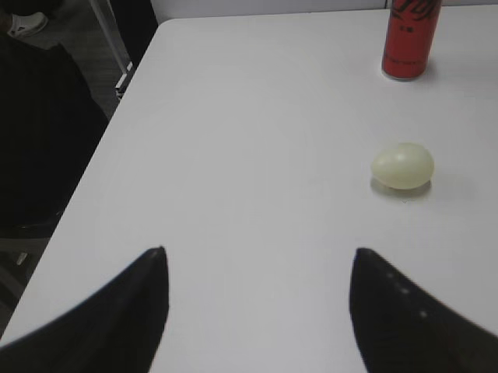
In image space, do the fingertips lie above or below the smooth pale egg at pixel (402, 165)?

below

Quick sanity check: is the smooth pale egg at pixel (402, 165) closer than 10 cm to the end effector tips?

nope

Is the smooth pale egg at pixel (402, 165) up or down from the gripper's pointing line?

down

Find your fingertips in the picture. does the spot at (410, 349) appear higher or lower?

lower

